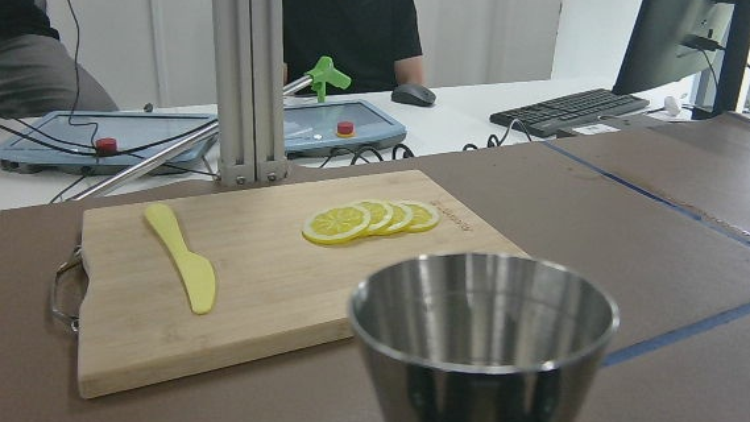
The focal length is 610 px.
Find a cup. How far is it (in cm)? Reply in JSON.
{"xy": [484, 344], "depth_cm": 14.1}
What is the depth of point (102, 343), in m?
0.37
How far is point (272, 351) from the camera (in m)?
0.39
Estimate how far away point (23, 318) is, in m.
0.42
